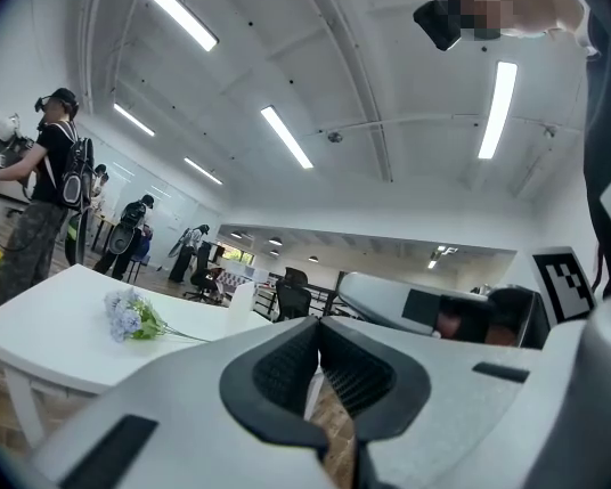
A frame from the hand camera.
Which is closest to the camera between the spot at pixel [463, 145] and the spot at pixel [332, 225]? The spot at pixel [463, 145] is closer.
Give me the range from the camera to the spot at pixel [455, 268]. About 15.1 ft.
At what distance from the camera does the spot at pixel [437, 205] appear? Depth: 8.6 ft.
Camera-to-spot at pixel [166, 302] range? Estimated at 2.0 ft.
